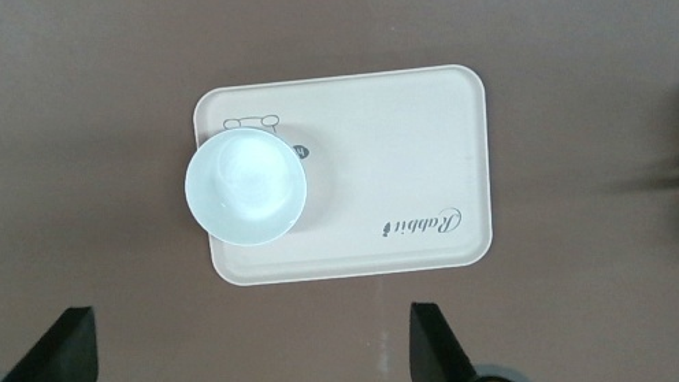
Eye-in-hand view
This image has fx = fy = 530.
To be level with the tray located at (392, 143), the gripper must still advance 403 mm.
For the fingers to line up with the white bowl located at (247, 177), the hand should shift 35 mm to the left.
Moving straight along its axis, the tool tip reaches the level of the white bowl after 395 mm.
